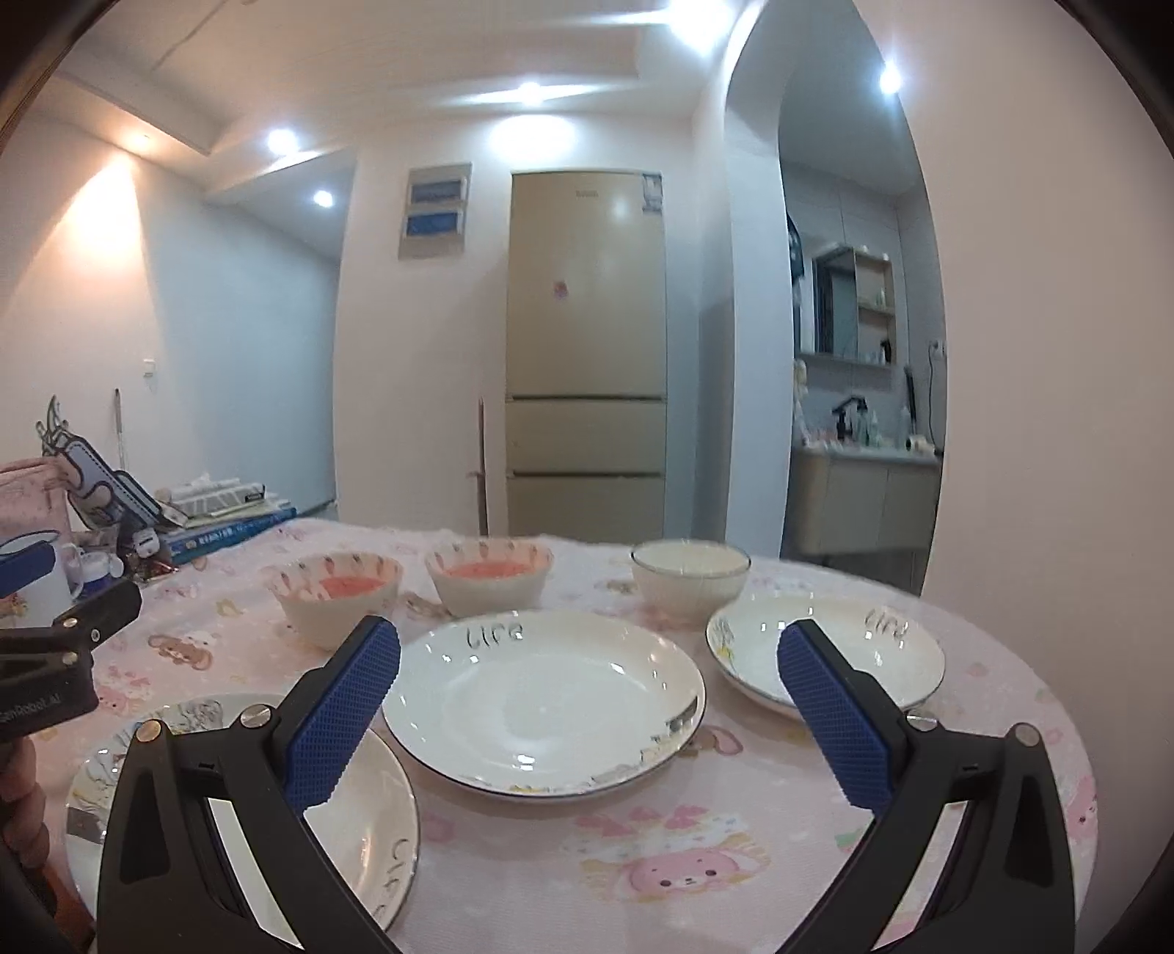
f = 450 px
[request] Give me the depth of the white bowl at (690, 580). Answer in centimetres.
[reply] About 37.3 centimetres from the camera.
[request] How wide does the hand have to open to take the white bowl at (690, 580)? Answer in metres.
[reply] About 0.101 metres.
